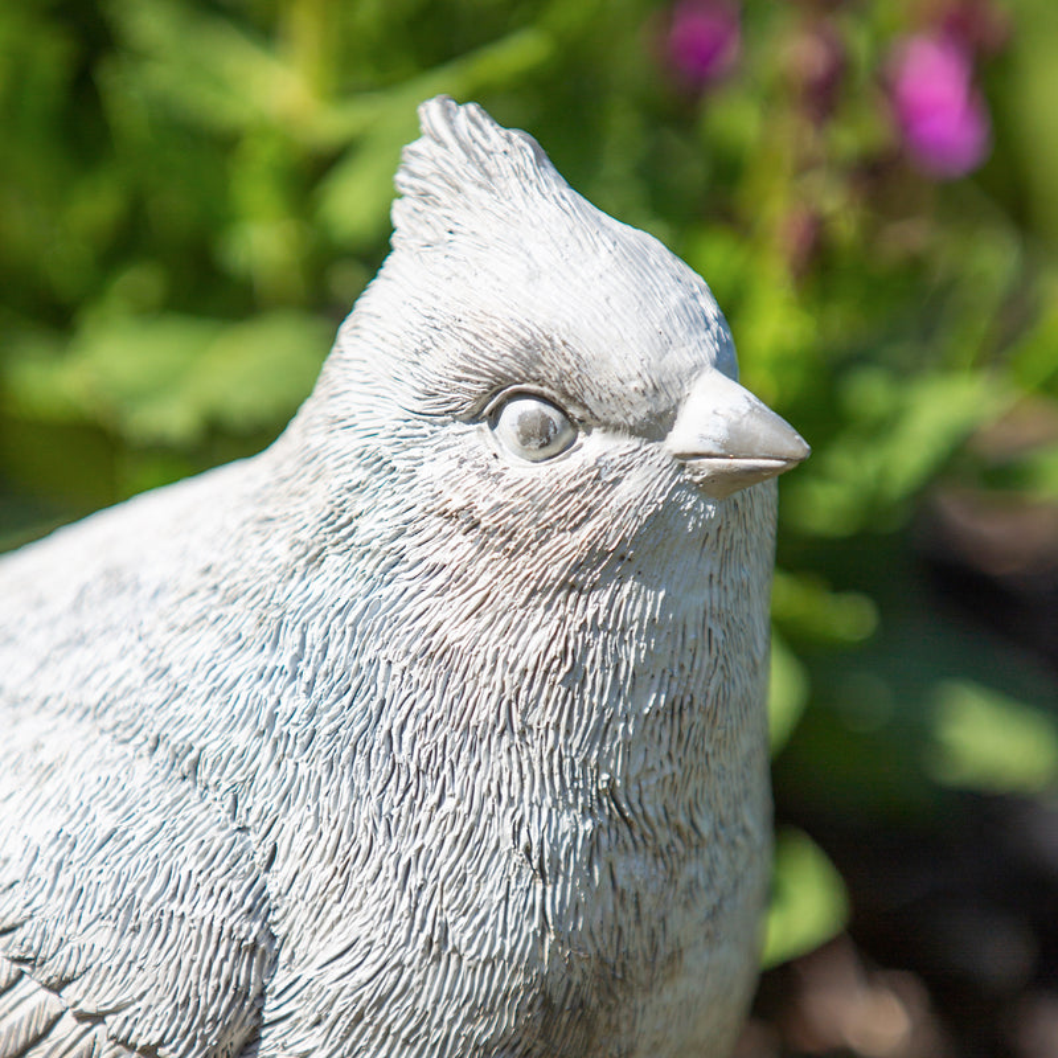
- I'd like to know the width of the purple flower near (939, 106). Reply in plain English.
- About 2.3 centimeters across.
- I'm curious how long the purple flower near (939, 106) is. Reply in plain English.
- It comes to about 3.8 centimeters.
- What's the distance to the purple flower near (939, 106) from the camera position? Reply in plain English.
- It's roughly 49.6 centimeters from the lens.
